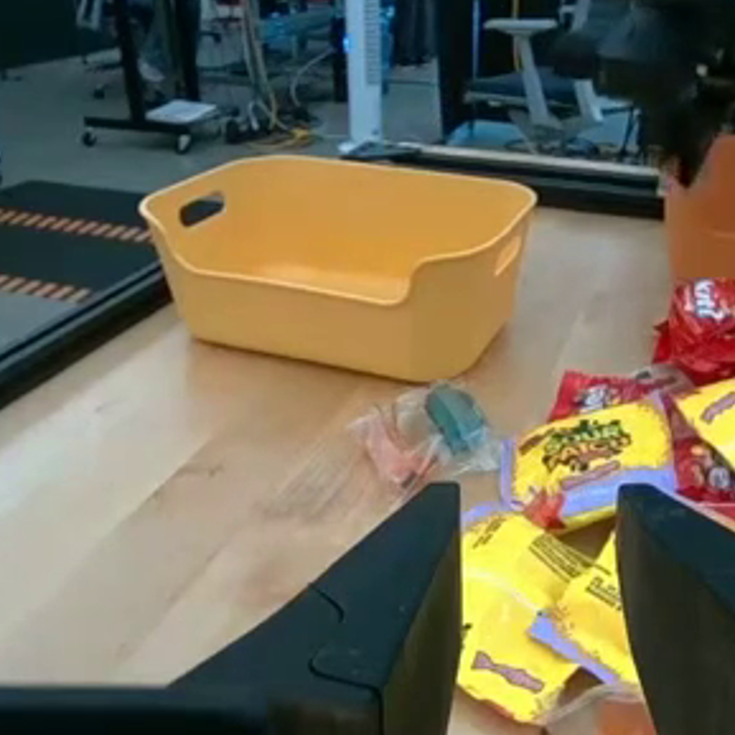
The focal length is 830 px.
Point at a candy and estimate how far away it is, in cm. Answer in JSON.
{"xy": [604, 448], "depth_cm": 34.5}
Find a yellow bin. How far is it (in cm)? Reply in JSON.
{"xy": [349, 268], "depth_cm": 56.3}
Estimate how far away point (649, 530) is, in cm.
9.4
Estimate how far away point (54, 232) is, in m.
3.199
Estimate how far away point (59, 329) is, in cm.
46.5
